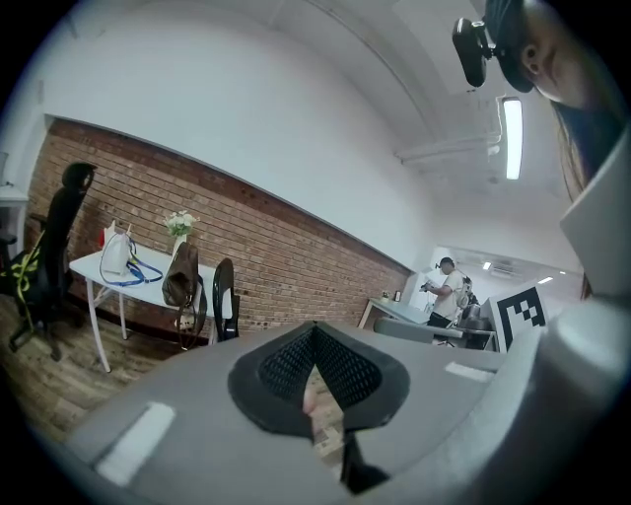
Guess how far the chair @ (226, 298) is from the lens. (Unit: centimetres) Roughly 67.7cm from the viewpoint.
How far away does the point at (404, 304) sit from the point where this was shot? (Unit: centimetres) Approximately 248.5cm.
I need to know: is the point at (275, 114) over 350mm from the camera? yes
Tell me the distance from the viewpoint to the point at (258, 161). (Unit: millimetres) The depth is 895mm.
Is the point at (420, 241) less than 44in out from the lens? no
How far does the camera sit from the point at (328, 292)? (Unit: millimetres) Roughly 1633mm from the viewpoint.
